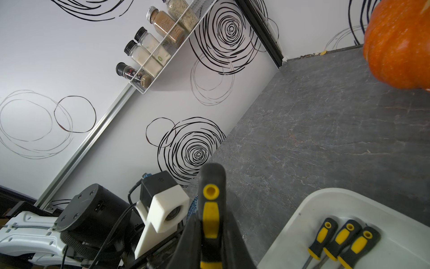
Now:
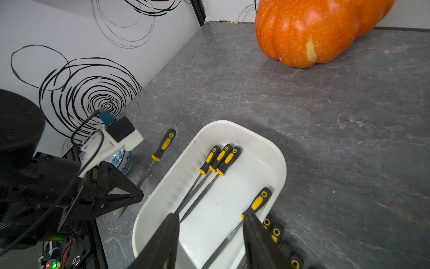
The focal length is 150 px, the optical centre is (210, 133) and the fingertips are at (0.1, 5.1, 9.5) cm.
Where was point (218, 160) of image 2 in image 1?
[338, 243]
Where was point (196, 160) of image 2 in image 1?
[302, 236]
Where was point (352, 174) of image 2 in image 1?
out of view
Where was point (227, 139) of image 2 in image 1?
[347, 210]
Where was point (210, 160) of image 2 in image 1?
[324, 239]
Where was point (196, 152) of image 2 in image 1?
[302, 226]
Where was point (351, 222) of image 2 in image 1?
out of view
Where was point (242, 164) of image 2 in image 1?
[387, 258]
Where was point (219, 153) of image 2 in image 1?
[337, 232]
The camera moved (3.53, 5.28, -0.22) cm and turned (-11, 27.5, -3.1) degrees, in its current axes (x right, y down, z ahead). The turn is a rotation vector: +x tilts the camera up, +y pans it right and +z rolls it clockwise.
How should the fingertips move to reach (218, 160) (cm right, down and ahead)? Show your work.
In image 1: (338, 243)
Lens distortion: small, but non-square pixels can throw off triangulation
Estimated depth ≈ 29.7 cm
Right of the camera ≈ 1.5 cm
Down from the camera ≈ 4.9 cm
Offset = (right, down, depth) − fingertips = (1.5, 4.9, 29.7) − (0.1, 5.1, 9.5) = (1.4, -0.2, 20.2) cm
Between the fingers? no
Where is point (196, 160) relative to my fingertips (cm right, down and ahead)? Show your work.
In image 1: (302, 236)
Lens distortion: small, but non-square pixels can throw off triangulation
Estimated depth ≈ 29.8 cm
Right of the camera ≈ -2.8 cm
Down from the camera ≈ 4.9 cm
Offset = (right, down, depth) − fingertips = (-2.8, 4.9, 29.8) − (0.1, 5.1, 9.5) = (-2.9, -0.2, 20.3) cm
Between the fingers? no
